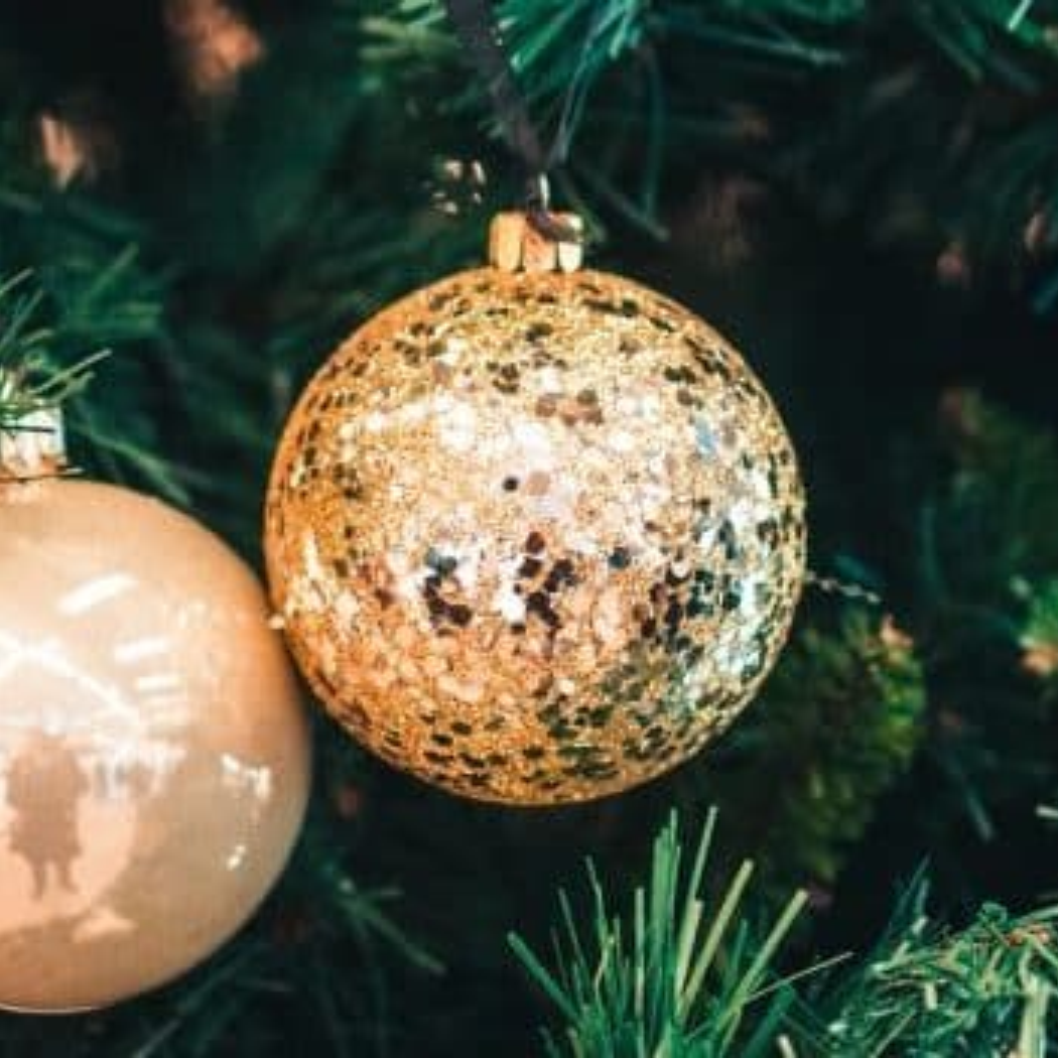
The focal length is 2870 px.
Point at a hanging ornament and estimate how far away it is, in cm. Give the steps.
Pixel: (536, 530)
Endpoints: (518, 216), (536, 802)
Size in the image = √((536 - 518)² + (802 - 216)²) = 586 px
Real size ≈ 8.8 cm
Depth = focal length · real size / size in the image = 2870 · 8.8 / 586 = 43.1 cm
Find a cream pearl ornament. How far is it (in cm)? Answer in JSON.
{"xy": [46, 751], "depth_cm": 42.3}
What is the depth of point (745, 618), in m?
0.436
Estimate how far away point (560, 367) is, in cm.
43.0
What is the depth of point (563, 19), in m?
0.470
